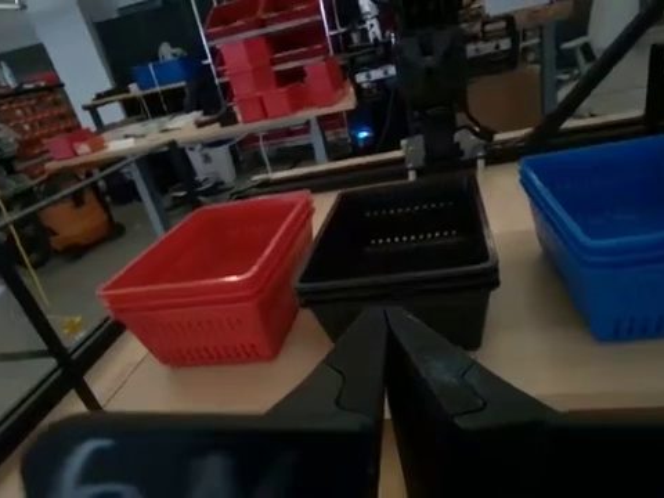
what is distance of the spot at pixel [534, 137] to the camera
Roughly 69 cm
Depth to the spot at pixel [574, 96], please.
Roughly 65 cm
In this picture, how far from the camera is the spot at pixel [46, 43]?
Roughly 447 cm
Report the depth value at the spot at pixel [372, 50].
Roughly 53 cm
